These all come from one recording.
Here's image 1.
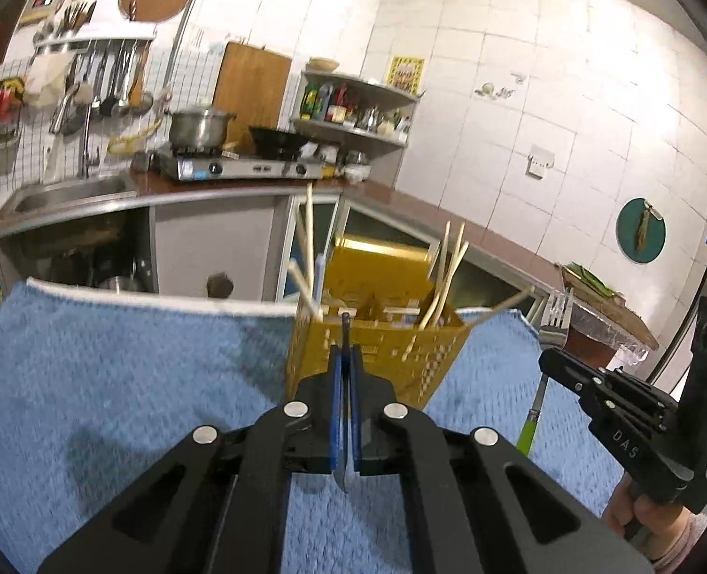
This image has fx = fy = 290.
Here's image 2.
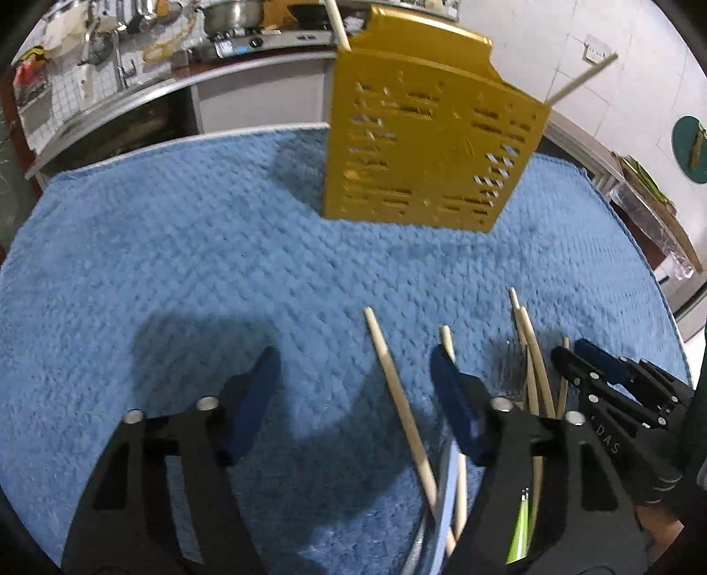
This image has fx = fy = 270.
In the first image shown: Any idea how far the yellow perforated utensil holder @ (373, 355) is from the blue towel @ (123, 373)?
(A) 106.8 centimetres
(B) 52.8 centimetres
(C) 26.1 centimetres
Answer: (C)
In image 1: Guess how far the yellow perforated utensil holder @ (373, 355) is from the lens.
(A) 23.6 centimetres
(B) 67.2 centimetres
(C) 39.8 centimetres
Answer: (A)
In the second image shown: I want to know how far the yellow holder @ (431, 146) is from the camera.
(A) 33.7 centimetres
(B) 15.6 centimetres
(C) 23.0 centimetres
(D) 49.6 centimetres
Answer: (B)
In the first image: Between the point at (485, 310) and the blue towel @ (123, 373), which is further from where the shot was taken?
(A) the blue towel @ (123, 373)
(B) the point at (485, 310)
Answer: (B)
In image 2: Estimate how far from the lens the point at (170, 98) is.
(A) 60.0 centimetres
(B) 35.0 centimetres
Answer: (A)
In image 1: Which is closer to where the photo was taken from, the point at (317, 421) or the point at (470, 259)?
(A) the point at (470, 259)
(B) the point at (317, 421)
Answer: (B)
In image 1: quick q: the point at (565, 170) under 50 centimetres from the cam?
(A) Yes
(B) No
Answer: (B)
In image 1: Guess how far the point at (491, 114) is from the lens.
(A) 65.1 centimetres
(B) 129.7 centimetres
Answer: (B)
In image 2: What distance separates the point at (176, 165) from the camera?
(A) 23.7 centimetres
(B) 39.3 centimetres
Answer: (A)
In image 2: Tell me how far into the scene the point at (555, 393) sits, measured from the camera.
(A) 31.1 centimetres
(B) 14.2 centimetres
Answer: (B)
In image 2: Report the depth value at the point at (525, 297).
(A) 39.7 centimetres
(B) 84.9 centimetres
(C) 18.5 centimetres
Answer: (C)
